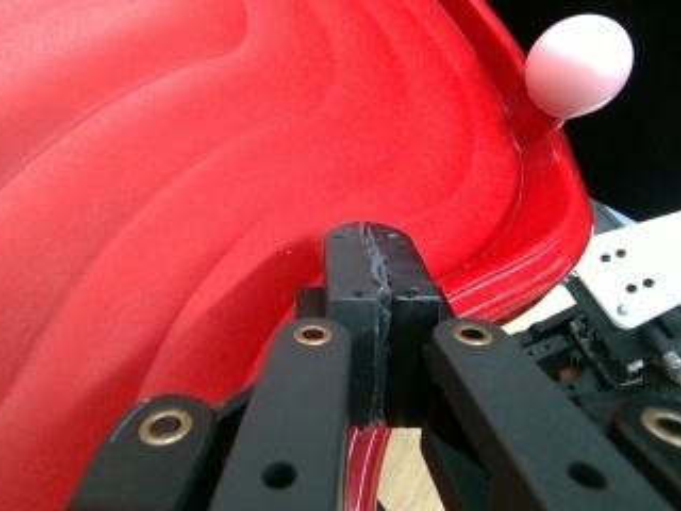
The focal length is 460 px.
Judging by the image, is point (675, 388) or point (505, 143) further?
point (675, 388)

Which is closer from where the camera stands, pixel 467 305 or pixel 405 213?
pixel 467 305

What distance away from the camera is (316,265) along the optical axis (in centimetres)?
10.5

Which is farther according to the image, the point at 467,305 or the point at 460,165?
the point at 460,165

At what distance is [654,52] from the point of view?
757 millimetres

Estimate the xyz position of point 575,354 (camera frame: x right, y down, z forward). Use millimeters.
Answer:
(128, 54, 257)

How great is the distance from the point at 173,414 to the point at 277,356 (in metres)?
0.016

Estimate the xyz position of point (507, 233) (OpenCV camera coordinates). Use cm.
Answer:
(5.2, -0.7, 14.6)

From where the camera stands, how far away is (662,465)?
0.174 feet

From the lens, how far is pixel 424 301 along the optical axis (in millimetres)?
79

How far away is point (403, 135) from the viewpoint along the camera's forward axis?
0.144 meters

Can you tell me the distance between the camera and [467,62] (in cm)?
16.6

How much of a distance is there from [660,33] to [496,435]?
88.6cm

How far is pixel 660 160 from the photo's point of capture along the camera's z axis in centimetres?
90.4

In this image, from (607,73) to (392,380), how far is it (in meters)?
0.118

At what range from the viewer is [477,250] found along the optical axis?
14.0 centimetres

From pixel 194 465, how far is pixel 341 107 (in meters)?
0.110

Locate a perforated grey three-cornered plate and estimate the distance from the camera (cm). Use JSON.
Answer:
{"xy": [667, 260], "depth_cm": 20.6}
